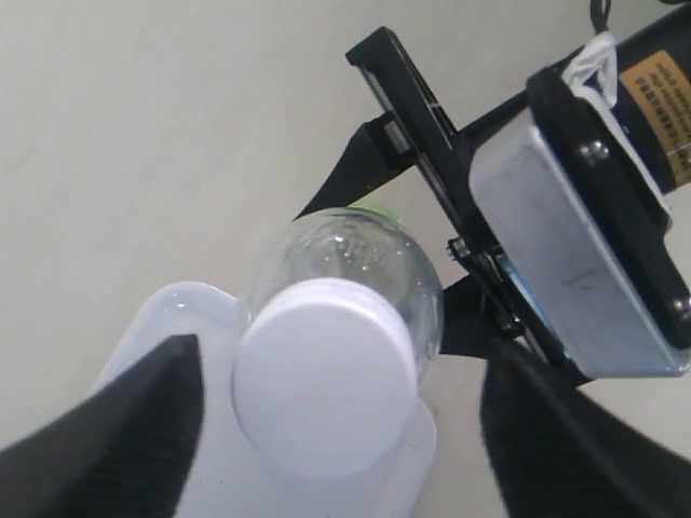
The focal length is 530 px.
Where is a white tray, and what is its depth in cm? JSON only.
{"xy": [231, 485], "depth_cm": 30.9}
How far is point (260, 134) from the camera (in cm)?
34.5
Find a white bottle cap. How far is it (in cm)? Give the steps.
Pixel: (325, 393)
Edge pixels: (323, 278), (323, 476)
Size in pixels = 476 - 278 = 198 px
Actual size ~ 4.0 cm
Distance = focal length * actual size / size in pixels = 530 * 4.0 / 198 = 10.7 cm
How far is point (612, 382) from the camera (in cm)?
34.4
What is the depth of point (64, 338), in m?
0.314
